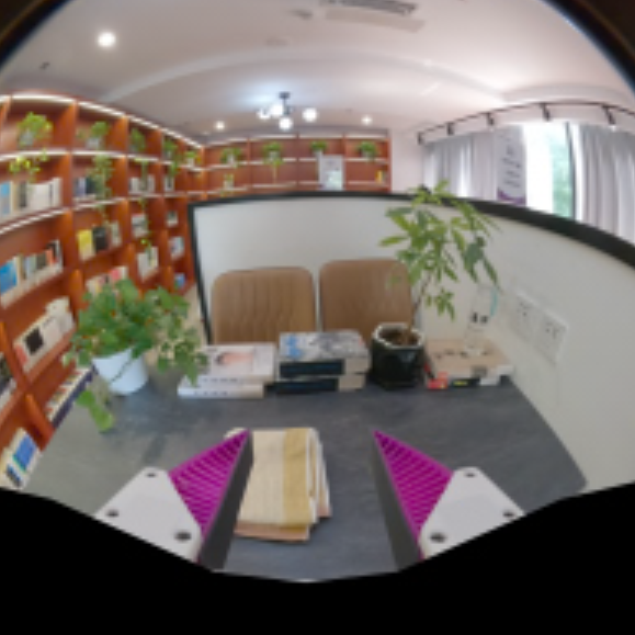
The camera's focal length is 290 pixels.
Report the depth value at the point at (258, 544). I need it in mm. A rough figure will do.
About 315 millimetres.
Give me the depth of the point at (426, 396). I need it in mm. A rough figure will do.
About 624 millimetres.
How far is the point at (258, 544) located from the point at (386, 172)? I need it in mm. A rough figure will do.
About 5057 millimetres.
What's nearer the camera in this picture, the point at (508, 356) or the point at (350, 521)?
The point at (350, 521).
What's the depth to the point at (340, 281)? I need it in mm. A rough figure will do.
About 1199 millimetres.
